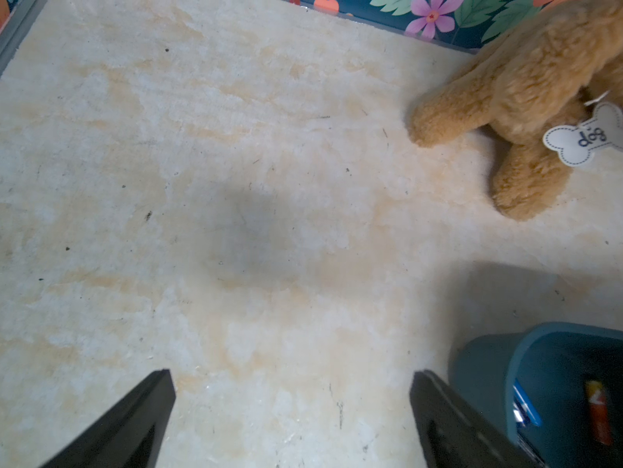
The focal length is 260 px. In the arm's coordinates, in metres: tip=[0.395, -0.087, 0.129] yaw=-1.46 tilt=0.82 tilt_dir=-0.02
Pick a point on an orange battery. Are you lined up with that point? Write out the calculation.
Orange battery: pixel (593, 385)
Going straight down, the gripper lands at: (278, 358)
Error right in the picture ≈ 0.262 m
Error up in the picture ≈ -0.022 m
Picture right, in the arm's axes = (cos(yaw), sin(yaw)) = (cos(-1.46), sin(-1.46)) = (0.111, -0.994)
Picture up, in the arm's axes = (-sin(yaw), cos(yaw)) = (0.994, 0.111)
Move = error right * picture right + error up * picture up = 0.262 * (0.111, -0.994) + (-0.022) * (0.994, 0.111) = (0.007, -0.263) m
New position = tip + move = (0.395, -0.087) + (0.007, -0.263) = (0.402, -0.350) m
Length of the move = sqrt(0.007^2 + (-0.263)^2) = 0.263 m
Lined up (within 0.02 m)? 0.263 >= 0.02, so no
